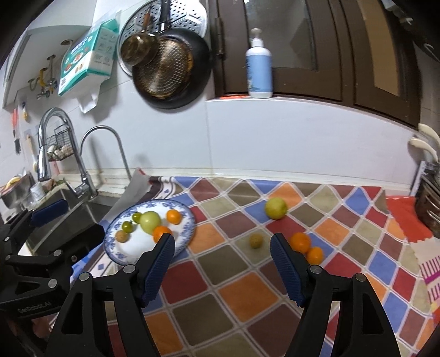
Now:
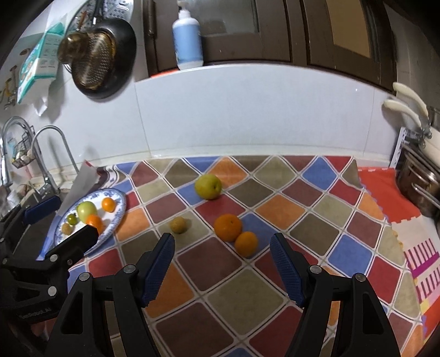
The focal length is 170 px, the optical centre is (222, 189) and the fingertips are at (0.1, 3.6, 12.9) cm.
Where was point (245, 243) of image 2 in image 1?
[315, 256]
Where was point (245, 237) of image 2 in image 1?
[314, 251]
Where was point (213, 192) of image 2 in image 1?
[281, 213]
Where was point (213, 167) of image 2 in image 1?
[275, 191]
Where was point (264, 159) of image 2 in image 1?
[317, 187]
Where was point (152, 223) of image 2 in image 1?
[226, 238]
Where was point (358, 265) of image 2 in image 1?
[387, 273]
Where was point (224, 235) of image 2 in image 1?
[301, 249]
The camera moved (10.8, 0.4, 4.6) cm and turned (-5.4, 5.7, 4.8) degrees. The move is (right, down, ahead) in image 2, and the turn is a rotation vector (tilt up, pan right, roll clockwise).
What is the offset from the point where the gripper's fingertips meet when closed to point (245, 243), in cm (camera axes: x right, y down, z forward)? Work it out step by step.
Match in image 1: (315, 256)
Lens distortion: too large to triangulate
Estimated depth ≈ 21.0 cm
Right of the camera ≈ 3.0 cm
Down from the camera ≈ 7.0 cm
Offset = (right, down, depth) - fingertips = (3.0, 7.0, 21.0) - (0.1, 3.6, 12.9) = (2.9, 3.4, 8.1) cm
Is that point where the fingertips would close? no
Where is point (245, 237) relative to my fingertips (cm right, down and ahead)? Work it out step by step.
Match in image 1: (314, 251)
Lens distortion: too large to triangulate
Estimated depth ≈ 21.5 cm
Right of the camera ≈ 3.0 cm
Down from the camera ≈ 6.4 cm
Offset = (right, down, depth) - fingertips = (3.0, 6.4, 21.5) - (0.1, 3.6, 12.9) = (2.9, 2.8, 8.6) cm
Is that point where the fingertips would close? no
